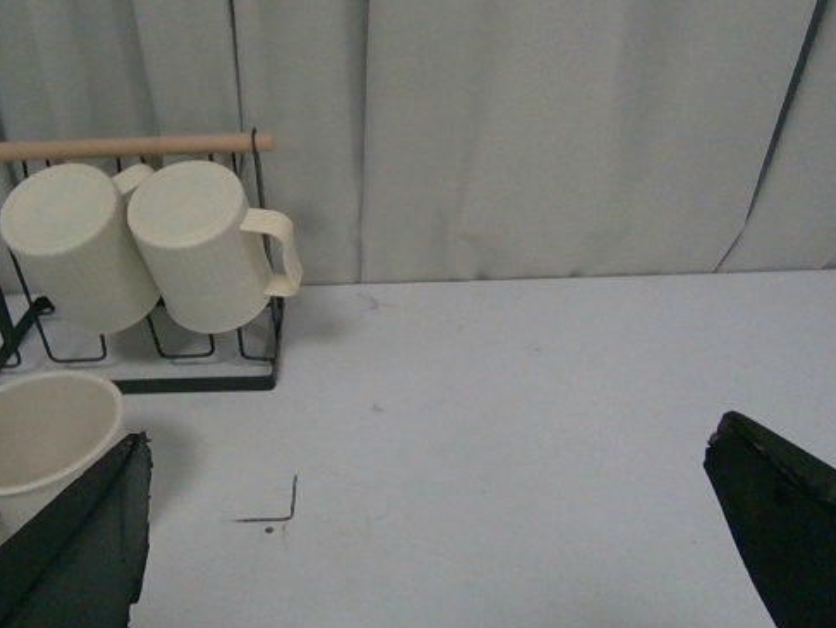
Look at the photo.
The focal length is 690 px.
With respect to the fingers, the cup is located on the left.
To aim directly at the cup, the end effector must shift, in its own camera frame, down.
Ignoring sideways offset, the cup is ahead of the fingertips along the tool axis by 0.226 metres.
